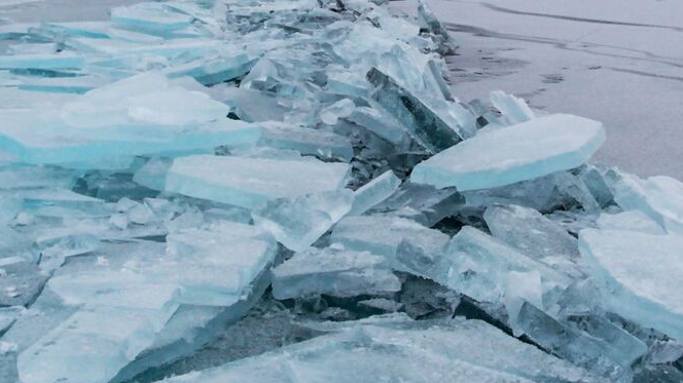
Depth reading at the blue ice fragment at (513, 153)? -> Approximately 462 centimetres.
